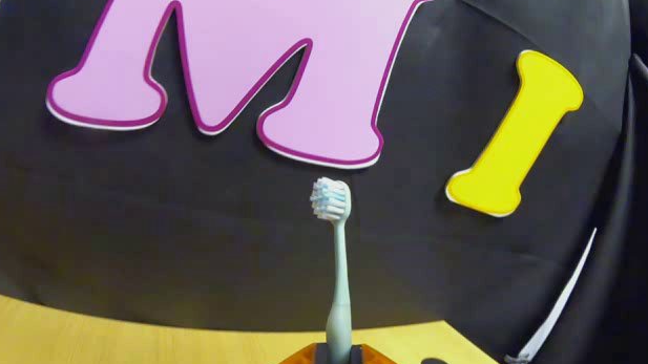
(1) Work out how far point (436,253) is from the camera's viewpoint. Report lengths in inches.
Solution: I'd estimate 19.6 in.
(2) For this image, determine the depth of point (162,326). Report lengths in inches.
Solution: 16.2 in or so.
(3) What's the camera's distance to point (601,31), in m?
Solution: About 0.491 m from the camera.
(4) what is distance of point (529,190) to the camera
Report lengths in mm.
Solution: It's roughly 507 mm from the lens.
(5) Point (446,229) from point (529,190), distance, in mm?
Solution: The distance is about 185 mm.
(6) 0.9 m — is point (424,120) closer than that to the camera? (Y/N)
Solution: Y
